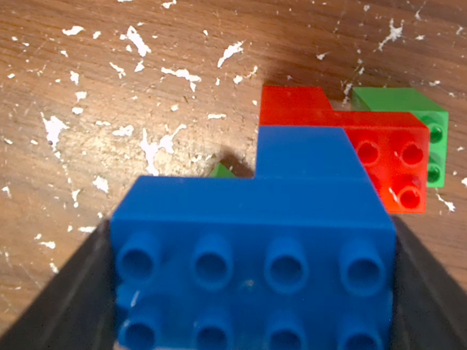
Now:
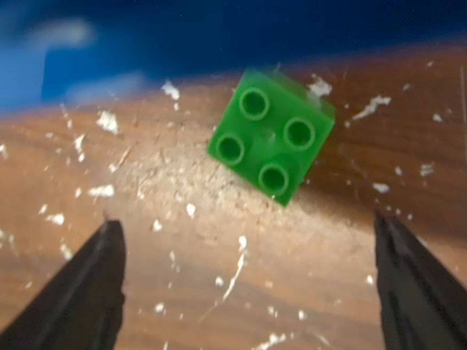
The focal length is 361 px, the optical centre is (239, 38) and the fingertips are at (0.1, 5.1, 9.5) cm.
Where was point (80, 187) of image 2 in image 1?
[72, 225]
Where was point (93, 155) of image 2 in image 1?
[86, 205]
